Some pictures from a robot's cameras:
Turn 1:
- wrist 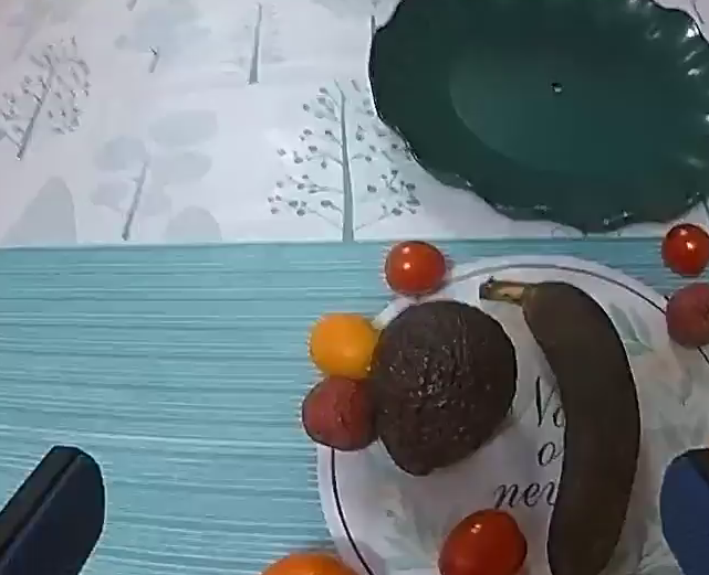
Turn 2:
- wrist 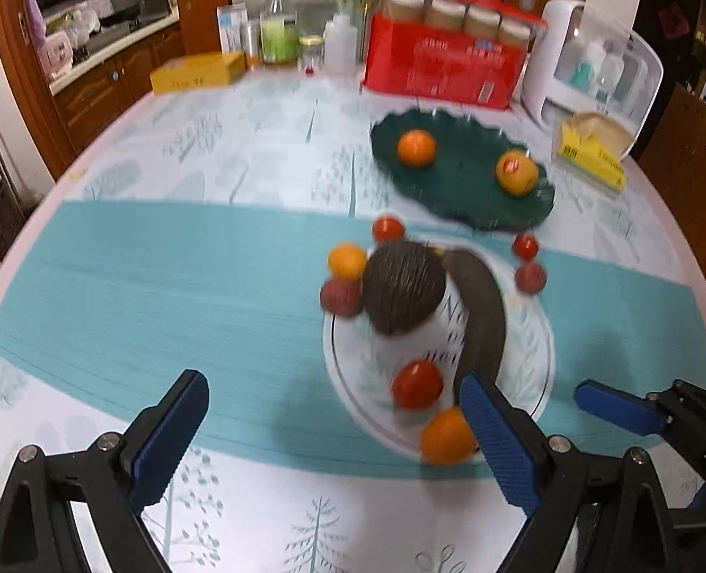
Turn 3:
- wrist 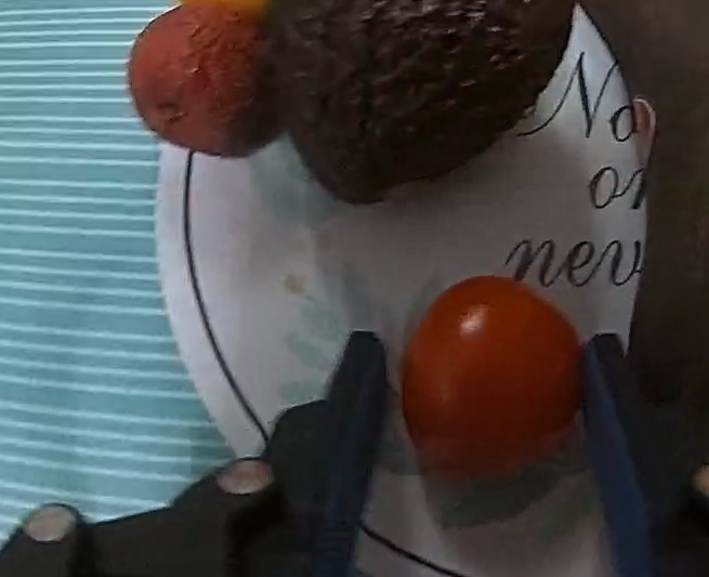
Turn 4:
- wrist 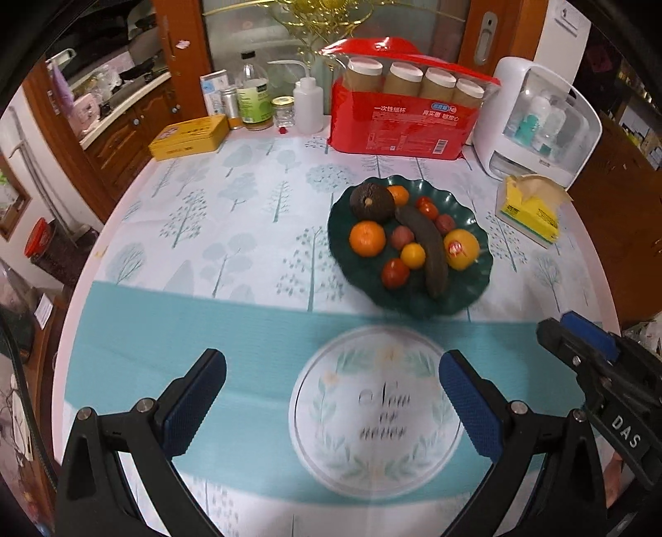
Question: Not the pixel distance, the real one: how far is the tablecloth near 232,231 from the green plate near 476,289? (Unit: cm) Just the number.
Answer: 35.2

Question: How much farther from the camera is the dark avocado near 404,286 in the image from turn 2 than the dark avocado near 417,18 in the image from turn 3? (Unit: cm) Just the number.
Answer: 11.2

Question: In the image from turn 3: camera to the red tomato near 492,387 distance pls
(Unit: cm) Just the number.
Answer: 10.8

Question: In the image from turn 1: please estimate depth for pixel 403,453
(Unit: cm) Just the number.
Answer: 26.5

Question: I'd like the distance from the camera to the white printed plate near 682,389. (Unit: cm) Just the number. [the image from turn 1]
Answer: 29.9

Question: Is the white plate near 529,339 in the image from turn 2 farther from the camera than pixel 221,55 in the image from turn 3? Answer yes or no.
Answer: yes

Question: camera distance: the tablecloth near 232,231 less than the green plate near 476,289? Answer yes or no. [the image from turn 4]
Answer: no

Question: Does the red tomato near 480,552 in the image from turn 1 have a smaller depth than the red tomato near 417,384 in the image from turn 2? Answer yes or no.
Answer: no

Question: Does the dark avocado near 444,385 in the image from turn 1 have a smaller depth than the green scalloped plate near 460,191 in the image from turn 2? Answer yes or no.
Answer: yes

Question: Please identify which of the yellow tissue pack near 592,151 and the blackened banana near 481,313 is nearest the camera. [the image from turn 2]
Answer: blackened banana

